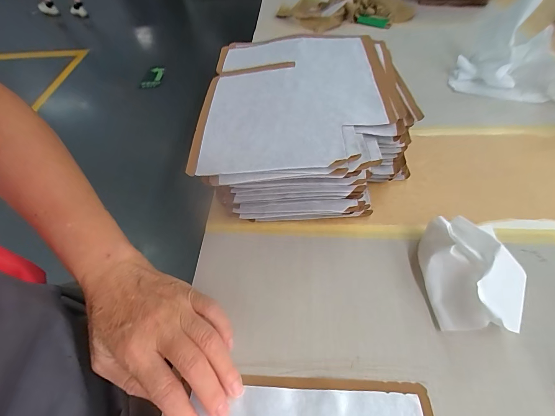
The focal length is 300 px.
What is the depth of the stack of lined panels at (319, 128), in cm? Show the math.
Endpoints: (198, 116), (423, 115)
Actual size ≈ 27.3 cm
Size in the image = √((423 − 198)² + (116 − 115)²) = 225 px
Depth = focal length × actual size ÷ size in the image = 300 × 27.3 ÷ 225 = 36.4 cm
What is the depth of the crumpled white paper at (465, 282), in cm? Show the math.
Endpoints: (461, 216), (461, 330)
Actual size ≈ 10.3 cm
Size in the image = 330 − 216 = 114 px
Depth = focal length × actual size ÷ size in the image = 300 × 10.3 ÷ 114 = 27.1 cm
